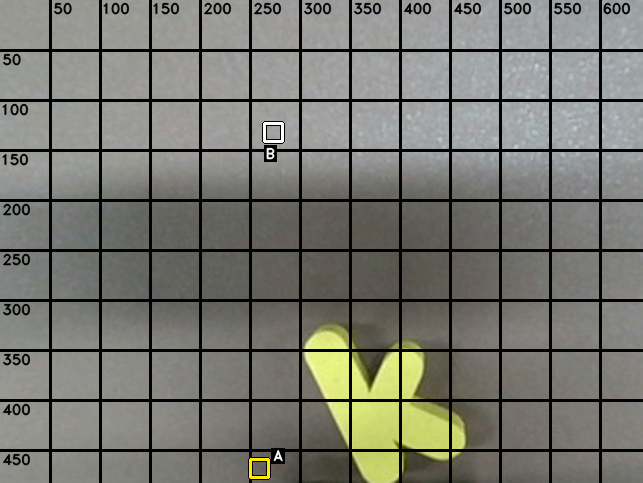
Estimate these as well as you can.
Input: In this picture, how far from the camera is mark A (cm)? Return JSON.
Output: {"result_cm": 15.6}
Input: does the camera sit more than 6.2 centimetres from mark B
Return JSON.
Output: {"result": true}
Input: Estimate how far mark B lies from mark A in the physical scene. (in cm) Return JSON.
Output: {"result_cm": 6.9}
